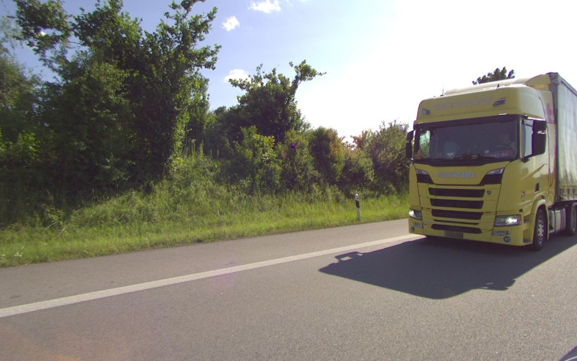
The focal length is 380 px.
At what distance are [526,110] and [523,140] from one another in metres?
0.60

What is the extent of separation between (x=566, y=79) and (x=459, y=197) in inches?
170

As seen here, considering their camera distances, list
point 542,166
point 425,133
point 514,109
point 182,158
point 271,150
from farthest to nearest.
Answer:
point 271,150, point 182,158, point 425,133, point 542,166, point 514,109

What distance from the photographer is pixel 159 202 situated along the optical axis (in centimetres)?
1224

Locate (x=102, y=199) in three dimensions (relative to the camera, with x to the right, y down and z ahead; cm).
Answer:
(-565, 55, 1117)

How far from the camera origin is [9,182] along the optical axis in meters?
10.1

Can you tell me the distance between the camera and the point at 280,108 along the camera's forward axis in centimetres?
2130

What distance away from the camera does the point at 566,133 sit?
10104 mm

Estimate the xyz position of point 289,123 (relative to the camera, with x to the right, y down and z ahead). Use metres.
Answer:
(-0.01, -3.10, 21.72)

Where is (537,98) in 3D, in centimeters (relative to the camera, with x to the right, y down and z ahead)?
(539, -172, 875)

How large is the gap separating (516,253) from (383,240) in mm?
2869

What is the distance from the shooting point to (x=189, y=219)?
1218cm

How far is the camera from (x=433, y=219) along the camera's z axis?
928cm

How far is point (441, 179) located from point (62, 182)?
1061cm

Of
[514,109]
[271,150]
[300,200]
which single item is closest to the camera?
[514,109]

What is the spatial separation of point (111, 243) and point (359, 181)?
1460 cm

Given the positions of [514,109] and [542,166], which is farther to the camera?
[542,166]

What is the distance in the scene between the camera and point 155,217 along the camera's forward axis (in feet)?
37.6

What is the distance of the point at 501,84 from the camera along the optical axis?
9.58 metres

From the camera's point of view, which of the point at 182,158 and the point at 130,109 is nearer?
the point at 130,109

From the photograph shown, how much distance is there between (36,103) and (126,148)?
108 inches

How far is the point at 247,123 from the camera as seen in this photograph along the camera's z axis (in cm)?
2052

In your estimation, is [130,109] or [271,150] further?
[271,150]
